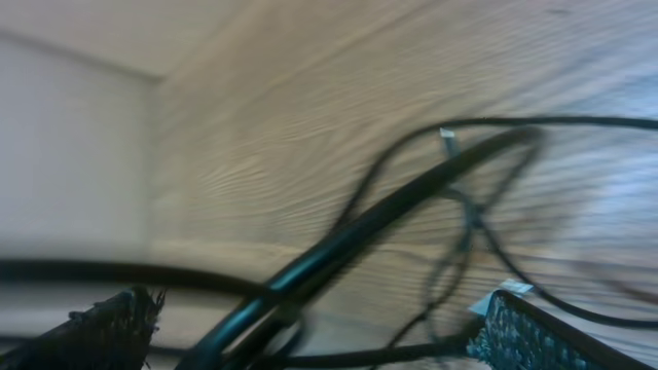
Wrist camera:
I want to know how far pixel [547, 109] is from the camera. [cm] 21.8
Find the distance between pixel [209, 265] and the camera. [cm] 54.0
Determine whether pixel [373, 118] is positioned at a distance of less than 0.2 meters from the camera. nope
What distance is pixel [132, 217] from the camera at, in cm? 77.8
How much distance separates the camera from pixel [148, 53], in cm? 66.5
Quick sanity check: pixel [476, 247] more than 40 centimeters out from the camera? nope
